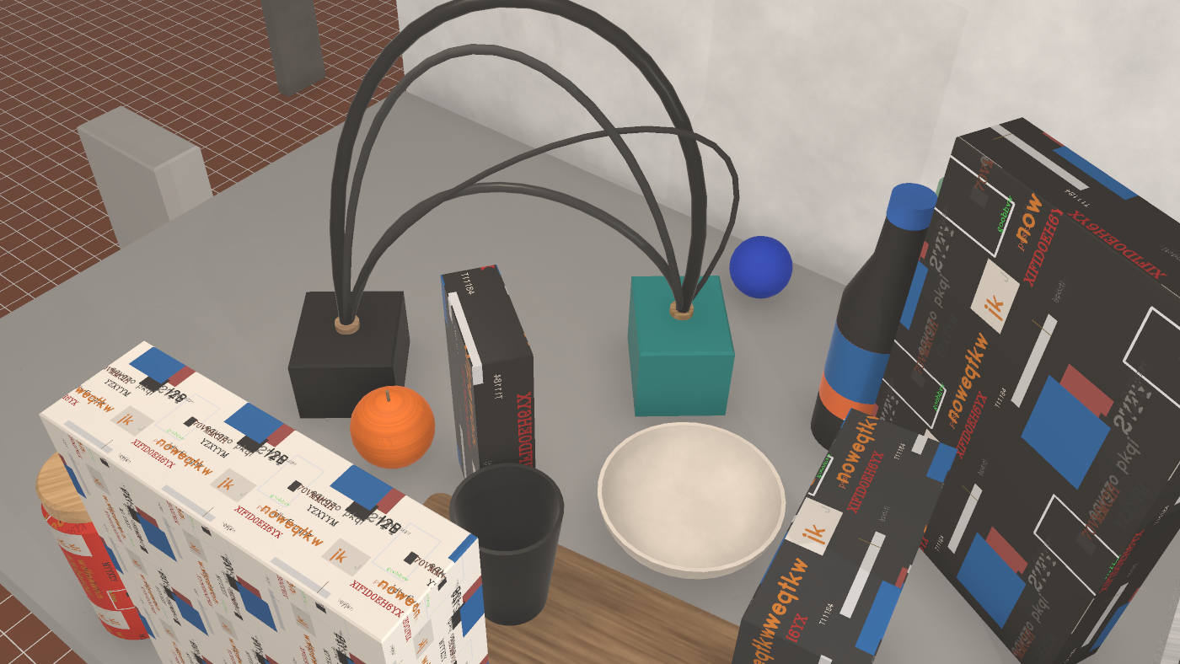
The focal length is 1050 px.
[request] From where this photo was taken, how far away is the cup near <512, 523>, in cm? No need to be exact.
[reply] 72
[request] Tell me the depth offset from the bottle near <872, 313> to the ball near <760, 267>. Give it in cm. No need to be exact.
[reply] 19
[request] Tell me: the bowl near <691, 500> or the surface at <312, 281>, which is nearer the camera?
[reply] bowl near <691, 500>
[request] Determine whether the surface at <931, 101> or the surface at <1064, 231> is closer to the camera.
[reply] surface at <1064, 231>
[request] Give an estimate of the distance between the surface at <312, 281> and the ball near <760, 267>. Give it in cm. No need to be exact.
[reply] 41
